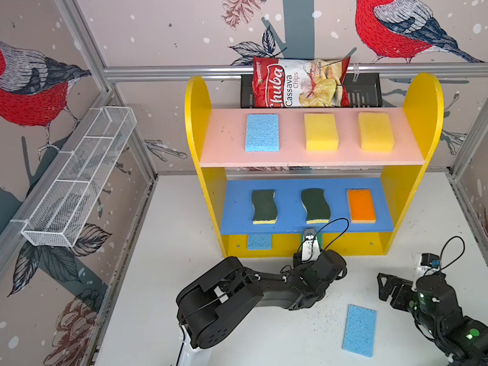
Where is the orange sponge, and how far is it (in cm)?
(361, 203), 93.3 cm
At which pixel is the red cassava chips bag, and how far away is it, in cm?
(278, 83), 88.9 cm
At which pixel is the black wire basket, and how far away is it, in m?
(363, 86), 0.956 m
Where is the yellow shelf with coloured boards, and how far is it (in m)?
(265, 177), 1.261 m
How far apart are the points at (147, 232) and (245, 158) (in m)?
0.567
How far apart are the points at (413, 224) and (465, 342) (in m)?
0.543
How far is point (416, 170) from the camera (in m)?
0.714
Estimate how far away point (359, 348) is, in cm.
81.0
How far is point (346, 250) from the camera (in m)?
1.004
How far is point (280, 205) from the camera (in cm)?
94.0
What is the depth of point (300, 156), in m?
0.710
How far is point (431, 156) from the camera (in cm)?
68.3
